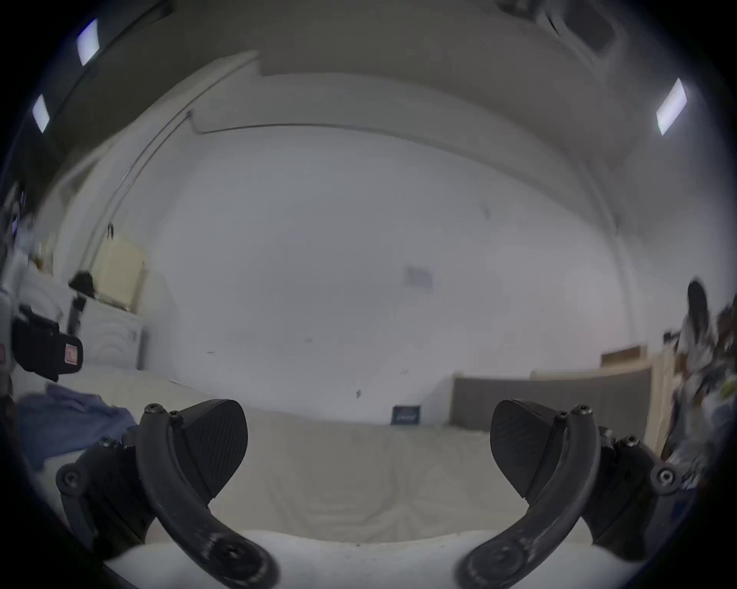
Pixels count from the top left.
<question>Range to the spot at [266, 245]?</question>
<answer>144.4 cm</answer>
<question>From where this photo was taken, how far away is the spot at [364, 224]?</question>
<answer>164.5 cm</answer>
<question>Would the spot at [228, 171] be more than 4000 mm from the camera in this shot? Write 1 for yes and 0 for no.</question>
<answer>0</answer>
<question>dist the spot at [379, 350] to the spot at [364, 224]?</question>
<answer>95.6 cm</answer>
